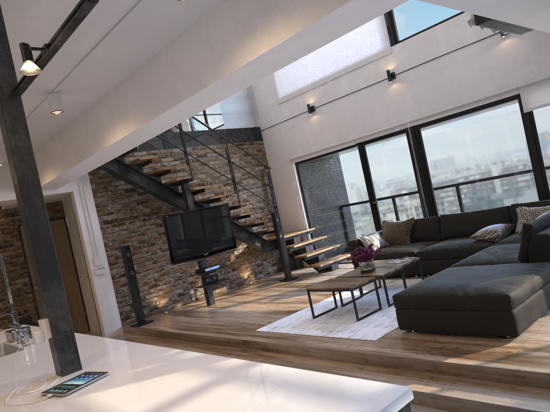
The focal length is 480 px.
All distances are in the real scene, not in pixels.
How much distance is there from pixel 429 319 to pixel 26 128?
10.4 ft

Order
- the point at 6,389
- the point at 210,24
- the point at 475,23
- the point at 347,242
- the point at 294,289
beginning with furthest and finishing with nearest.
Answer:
the point at 347,242 → the point at 294,289 → the point at 475,23 → the point at 210,24 → the point at 6,389

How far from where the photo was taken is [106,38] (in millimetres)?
3202

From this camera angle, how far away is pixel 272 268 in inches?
370

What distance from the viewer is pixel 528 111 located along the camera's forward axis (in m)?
6.00

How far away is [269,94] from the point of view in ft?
30.7

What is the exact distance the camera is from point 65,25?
179 centimetres

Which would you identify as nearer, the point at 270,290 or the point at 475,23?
the point at 475,23

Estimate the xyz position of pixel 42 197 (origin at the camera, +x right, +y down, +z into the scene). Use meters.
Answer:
(-1.17, -0.08, 2.39)

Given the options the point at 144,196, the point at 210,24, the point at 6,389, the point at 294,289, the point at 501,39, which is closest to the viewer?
the point at 6,389

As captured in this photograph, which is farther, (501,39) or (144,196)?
(144,196)

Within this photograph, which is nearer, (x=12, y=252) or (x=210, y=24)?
(x=210, y=24)

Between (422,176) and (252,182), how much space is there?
2776 millimetres

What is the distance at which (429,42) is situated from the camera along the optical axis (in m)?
6.80

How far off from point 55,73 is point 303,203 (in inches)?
238

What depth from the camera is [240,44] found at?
300 centimetres

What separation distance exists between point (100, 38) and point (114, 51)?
259mm

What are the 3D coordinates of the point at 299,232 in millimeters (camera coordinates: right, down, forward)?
(461, 346, 8793)

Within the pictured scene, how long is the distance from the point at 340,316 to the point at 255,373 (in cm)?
340

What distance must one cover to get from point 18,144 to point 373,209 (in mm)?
6428

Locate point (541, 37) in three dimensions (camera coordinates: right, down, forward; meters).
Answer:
(3.23, -2.14, 5.77)

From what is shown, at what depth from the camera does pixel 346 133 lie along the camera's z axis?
26.7 feet

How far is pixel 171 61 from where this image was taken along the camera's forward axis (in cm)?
359
